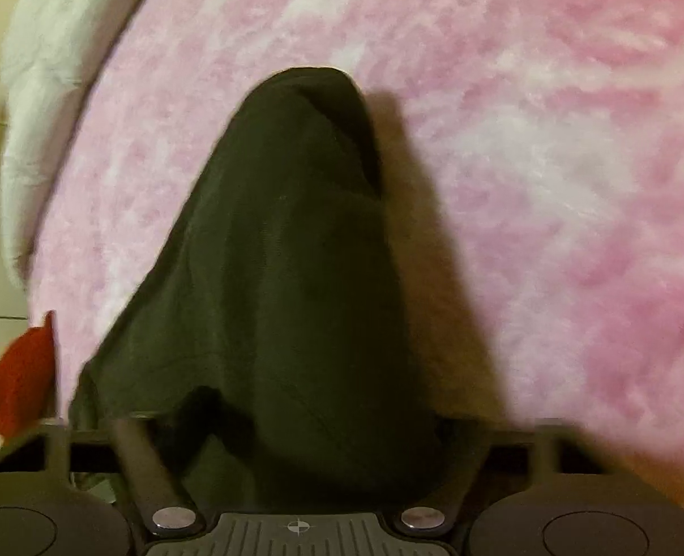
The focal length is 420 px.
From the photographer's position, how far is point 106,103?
22.03 inches

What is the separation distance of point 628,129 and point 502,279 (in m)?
0.06

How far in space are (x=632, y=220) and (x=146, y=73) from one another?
526 mm

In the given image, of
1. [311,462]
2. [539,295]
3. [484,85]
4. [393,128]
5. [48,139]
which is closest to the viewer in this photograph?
[311,462]

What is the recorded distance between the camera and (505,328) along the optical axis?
11.8cm

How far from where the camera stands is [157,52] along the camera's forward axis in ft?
1.41

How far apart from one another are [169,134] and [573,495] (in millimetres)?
398

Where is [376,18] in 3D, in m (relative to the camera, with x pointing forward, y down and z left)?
(0.176, -0.125, -0.019)

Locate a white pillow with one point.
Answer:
(44,44)

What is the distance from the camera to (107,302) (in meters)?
0.42

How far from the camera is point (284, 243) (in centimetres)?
11.1

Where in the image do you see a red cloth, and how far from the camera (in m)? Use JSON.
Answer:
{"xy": [15, 378], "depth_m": 0.562}

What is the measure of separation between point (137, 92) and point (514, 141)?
492mm

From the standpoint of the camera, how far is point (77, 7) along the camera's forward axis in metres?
0.54

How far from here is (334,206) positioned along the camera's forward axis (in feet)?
0.37

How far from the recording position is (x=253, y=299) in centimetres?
11.8

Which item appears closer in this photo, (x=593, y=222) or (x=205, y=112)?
(x=593, y=222)

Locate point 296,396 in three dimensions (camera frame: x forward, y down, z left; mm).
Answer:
(96, 28, 10)

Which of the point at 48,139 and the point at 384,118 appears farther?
the point at 48,139
